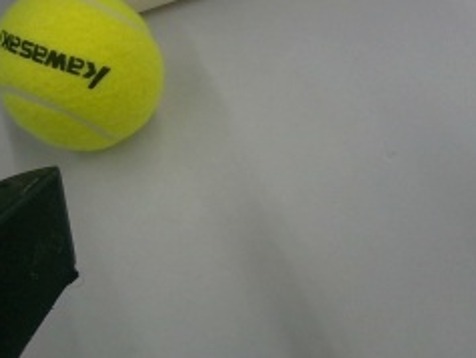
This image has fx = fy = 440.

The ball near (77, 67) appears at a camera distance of 16.0cm.
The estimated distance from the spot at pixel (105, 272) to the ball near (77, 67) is 8.3cm.
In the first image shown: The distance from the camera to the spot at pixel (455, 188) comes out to 20.4cm.
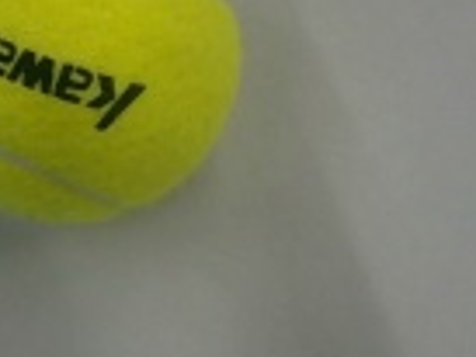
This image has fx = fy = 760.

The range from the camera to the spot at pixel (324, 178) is 17.9cm.
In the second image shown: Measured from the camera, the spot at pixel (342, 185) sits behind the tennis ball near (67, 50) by 5.7cm.
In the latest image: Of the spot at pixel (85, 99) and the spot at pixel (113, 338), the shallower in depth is the spot at pixel (85, 99).
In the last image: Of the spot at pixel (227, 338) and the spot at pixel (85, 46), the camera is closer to the spot at pixel (85, 46).
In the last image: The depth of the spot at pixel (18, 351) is 16.4cm.
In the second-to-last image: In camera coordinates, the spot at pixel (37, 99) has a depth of 16.4cm.
